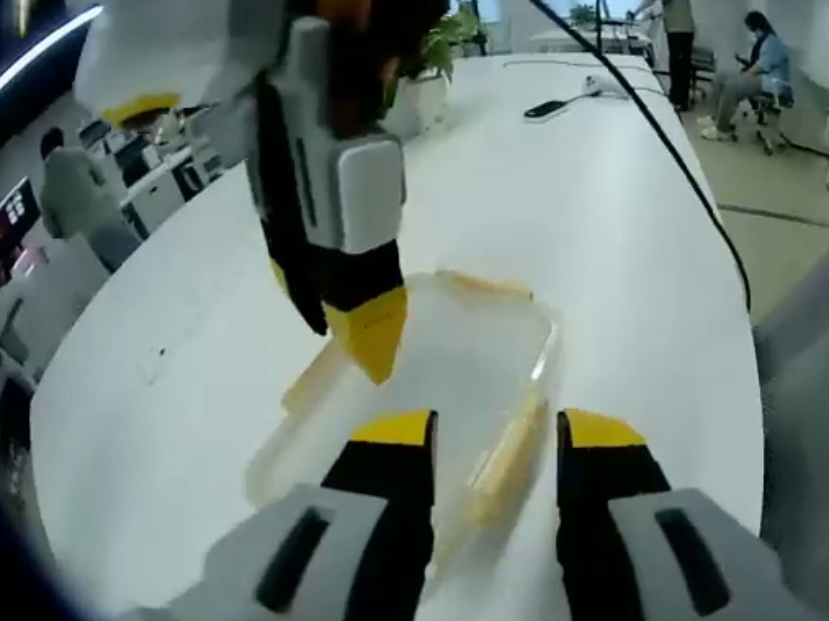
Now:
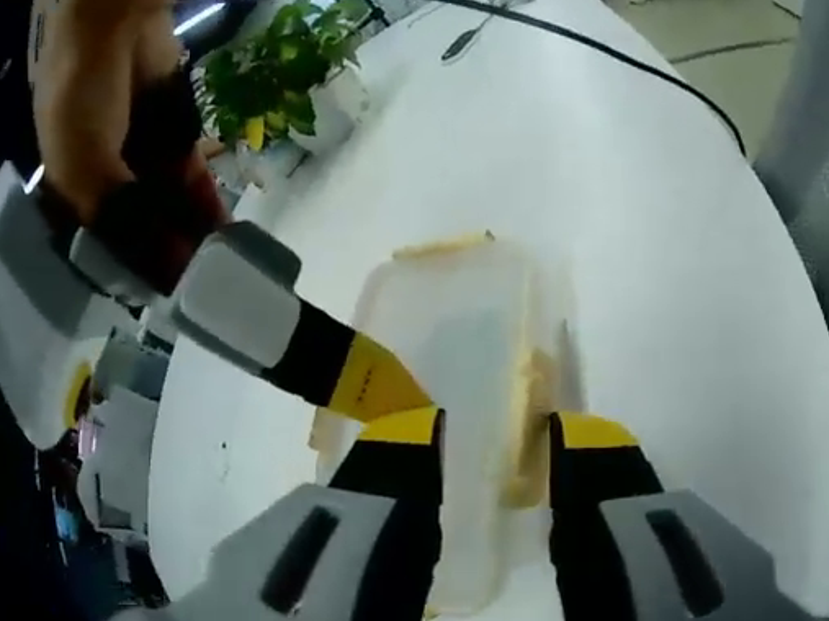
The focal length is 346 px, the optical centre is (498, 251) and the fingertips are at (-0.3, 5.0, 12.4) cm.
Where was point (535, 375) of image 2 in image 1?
[534, 425]
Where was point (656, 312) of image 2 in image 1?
[631, 412]
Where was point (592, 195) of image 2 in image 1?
[613, 296]
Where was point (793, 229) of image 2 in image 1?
[766, 389]
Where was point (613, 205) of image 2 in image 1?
[628, 312]
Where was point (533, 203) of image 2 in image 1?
[561, 281]
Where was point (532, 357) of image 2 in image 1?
[536, 408]
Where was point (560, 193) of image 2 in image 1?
[586, 283]
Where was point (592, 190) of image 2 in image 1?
[615, 292]
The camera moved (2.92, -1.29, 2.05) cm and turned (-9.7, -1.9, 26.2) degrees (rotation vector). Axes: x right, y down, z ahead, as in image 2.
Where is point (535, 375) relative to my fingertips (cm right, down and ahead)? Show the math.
Same point in image 1: (534, 425)
Lens distortion: too large to triangulate
Estimated depth ≈ 13.0 cm
Right of the camera ≈ 1.4 cm
Down from the camera ≈ 4.9 cm
From the fingertips = (right, down, depth) - fingertips = (1.4, 4.9, 13.0) - (-0.3, 5.0, 12.4) = (1.7, -0.1, 0.6) cm
Would the fingertips close on that exact spot? maybe
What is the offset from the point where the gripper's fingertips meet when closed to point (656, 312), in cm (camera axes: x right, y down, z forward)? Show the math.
Same point in image 1: (631, 412)
Lens distortion: too large to triangulate
Estimated depth ≈ 17.9 cm
Right of the camera ≈ 8.9 cm
Down from the camera ≈ 3.5 cm
From the fingertips = (right, down, depth) - fingertips = (8.9, 3.5, 17.9) - (-0.3, 5.0, 12.4) = (9.2, -1.5, 5.5) cm
Would the fingertips close on that exact spot? no
